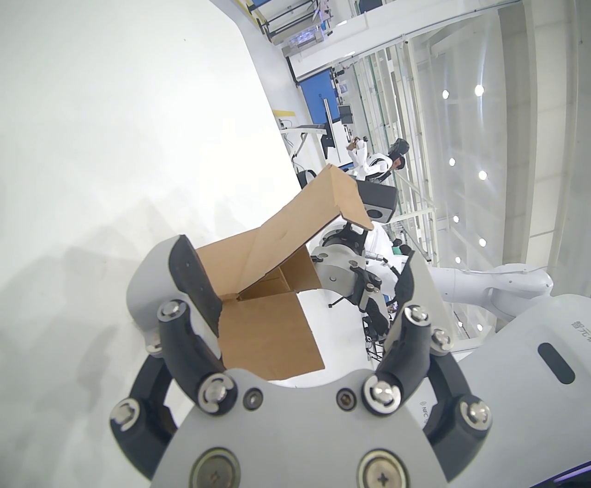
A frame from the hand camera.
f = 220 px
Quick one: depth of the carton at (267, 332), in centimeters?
15.7 centimeters
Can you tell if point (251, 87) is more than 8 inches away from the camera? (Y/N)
Y
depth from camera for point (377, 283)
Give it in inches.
10.2 inches
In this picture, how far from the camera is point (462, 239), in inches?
237.5 inches
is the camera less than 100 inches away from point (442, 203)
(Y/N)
N
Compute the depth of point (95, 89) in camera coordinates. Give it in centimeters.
15.8 centimeters
